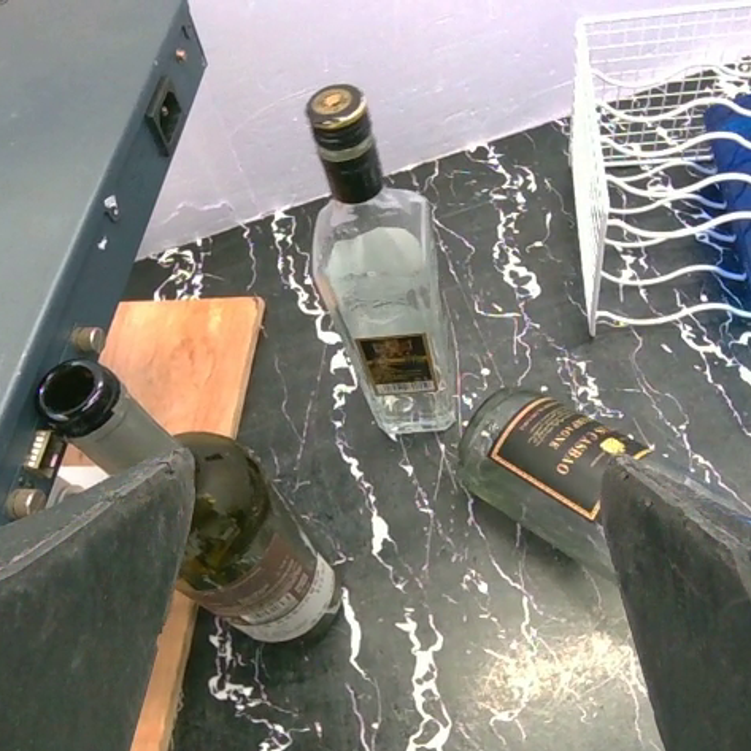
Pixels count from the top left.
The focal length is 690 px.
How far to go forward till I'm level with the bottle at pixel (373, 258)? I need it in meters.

It's 0.208 m.

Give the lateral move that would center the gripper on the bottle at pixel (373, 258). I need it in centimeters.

1.4 cm to the left.

